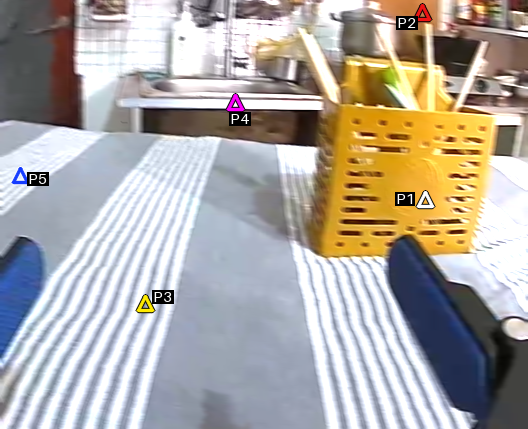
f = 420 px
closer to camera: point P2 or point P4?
Point P4.
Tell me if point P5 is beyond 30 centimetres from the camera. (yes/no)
Yes.
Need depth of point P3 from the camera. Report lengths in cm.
Approx. 26.9 centimetres.
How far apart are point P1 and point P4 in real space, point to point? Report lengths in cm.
Approx. 80.6 centimetres.
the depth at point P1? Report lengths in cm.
Approx. 34.4 centimetres.
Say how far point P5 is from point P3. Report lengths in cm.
Approx. 27.1 centimetres.
